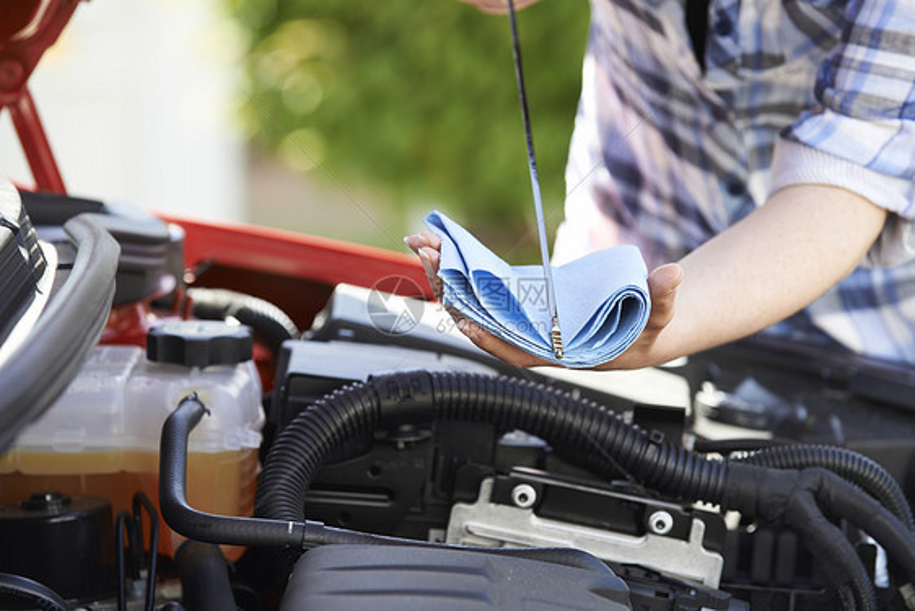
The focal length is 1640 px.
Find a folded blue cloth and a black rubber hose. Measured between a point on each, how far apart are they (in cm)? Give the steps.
Folded blue cloth: pixel (523, 297), depth: about 105.8 cm
Black rubber hose: pixel (474, 404), depth: about 113.8 cm
Offset across the image: about 8.0 cm
Depth offset = 113.8 - 105.8 = 8.0 cm
Total distance = sqrt(offset across the image^2 + depth offset^2) = sqrt(8.0^2 + 8.0^2) = 11.3 cm
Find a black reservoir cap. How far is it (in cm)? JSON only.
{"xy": [199, 344], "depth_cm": 115.9}
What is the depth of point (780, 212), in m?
1.22
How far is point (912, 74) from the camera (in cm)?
121.8
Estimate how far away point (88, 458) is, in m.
1.14
